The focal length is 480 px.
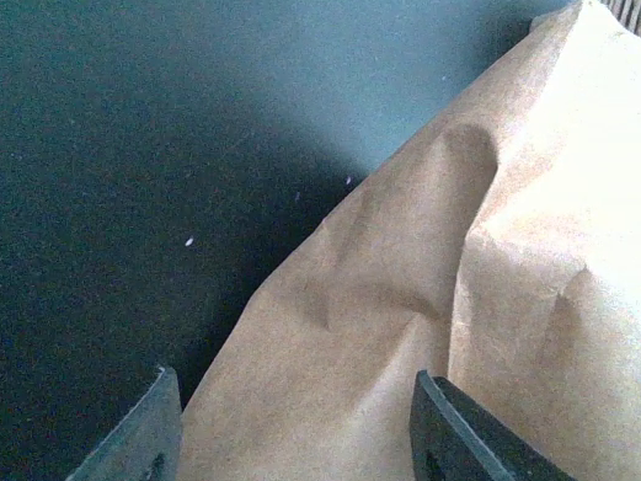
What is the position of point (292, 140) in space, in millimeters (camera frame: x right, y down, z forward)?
(-9, -32, 152)

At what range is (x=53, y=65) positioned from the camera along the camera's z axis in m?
0.088

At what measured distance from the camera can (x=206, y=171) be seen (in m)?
0.126

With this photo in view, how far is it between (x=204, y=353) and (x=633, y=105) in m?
0.127

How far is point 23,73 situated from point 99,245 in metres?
0.038

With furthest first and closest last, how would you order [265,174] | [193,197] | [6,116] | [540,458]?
[265,174] > [193,197] > [6,116] > [540,458]

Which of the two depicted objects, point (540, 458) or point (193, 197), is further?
point (193, 197)

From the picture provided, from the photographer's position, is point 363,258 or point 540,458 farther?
point 363,258

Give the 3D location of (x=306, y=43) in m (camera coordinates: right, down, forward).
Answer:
(-0.004, -0.061, 0.147)

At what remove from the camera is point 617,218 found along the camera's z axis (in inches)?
3.95

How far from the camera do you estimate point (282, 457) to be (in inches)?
3.96

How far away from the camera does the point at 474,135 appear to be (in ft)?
0.354

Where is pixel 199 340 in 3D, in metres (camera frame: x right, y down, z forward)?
(-0.035, 0.029, 0.139)

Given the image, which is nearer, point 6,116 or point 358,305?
point 6,116

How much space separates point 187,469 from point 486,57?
26.4cm

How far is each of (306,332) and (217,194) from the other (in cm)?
4.5

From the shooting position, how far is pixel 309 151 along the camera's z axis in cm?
16.1

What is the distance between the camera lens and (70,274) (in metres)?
0.101

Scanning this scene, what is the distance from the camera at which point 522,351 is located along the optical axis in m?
0.094

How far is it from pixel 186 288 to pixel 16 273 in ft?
0.149

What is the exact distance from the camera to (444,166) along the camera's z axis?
0.112 m

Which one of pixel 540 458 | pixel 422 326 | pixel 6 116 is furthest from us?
pixel 422 326
